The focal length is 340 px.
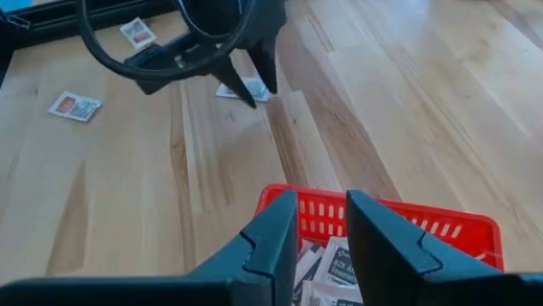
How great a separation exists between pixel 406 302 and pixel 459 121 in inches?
11.93

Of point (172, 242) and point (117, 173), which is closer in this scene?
point (172, 242)

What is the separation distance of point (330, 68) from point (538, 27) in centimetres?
25.1

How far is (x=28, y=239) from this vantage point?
316 mm

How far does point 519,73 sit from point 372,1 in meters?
0.207

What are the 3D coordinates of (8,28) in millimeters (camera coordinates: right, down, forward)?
(-355, -169, 475)

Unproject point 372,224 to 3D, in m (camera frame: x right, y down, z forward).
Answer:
(0.024, 0.017, 0.078)

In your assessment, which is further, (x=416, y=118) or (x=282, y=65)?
(x=282, y=65)

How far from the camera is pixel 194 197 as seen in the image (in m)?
0.314

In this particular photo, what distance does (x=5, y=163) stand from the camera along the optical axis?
37.4 centimetres

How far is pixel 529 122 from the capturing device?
0.988 ft

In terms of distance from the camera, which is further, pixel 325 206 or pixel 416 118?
pixel 416 118

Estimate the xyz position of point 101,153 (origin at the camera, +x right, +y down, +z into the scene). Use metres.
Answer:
(-0.175, 0.000, 0.362)

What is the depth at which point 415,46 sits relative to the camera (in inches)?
15.06

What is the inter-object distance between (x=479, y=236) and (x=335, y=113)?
0.180 metres

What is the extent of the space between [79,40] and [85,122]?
17.4cm

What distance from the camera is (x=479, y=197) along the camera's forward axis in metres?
0.270

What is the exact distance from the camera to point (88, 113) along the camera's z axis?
0.401 metres

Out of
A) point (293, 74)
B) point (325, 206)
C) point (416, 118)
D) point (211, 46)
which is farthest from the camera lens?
point (293, 74)

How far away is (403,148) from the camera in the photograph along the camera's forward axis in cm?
30.8

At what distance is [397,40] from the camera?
0.393 metres

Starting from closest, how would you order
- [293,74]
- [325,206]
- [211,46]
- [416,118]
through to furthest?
[325,206] < [211,46] < [416,118] < [293,74]

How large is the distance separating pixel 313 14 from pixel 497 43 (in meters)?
0.227
